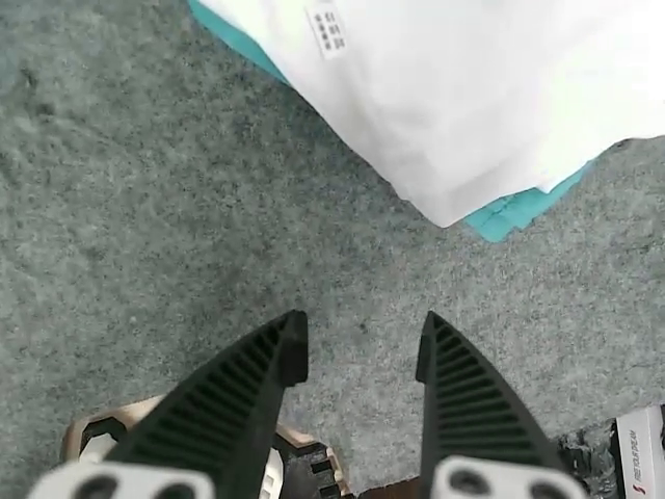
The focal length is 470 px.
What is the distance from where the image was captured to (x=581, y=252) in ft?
0.81

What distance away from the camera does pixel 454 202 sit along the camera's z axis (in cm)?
15.0

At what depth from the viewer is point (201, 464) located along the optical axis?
0.08m

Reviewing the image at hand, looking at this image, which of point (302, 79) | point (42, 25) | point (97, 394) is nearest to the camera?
point (302, 79)

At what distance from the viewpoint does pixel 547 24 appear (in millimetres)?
137

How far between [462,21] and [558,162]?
0.182 feet

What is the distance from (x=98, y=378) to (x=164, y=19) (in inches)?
6.75

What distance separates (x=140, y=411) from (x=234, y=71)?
0.17 m

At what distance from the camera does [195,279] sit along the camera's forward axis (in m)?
0.23

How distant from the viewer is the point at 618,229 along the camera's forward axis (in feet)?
0.80

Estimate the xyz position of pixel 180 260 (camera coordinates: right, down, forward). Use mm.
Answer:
(-78, 5, 224)

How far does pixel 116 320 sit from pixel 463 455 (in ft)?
0.64

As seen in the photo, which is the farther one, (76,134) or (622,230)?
(622,230)

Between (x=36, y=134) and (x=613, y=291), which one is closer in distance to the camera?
(x=36, y=134)

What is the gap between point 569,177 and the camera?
0.17 meters

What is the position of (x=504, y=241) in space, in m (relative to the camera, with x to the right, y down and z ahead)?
(0.083, -0.004, 0.240)

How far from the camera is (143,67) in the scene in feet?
0.66

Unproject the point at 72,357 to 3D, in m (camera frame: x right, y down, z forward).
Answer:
(-0.132, 0.052, 0.230)

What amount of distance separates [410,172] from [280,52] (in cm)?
5.1

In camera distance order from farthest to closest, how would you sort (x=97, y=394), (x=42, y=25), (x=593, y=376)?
(x=593, y=376) → (x=97, y=394) → (x=42, y=25)

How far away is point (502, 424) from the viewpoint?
8.8cm

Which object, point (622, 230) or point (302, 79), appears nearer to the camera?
point (302, 79)

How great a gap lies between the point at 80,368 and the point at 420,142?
200 mm
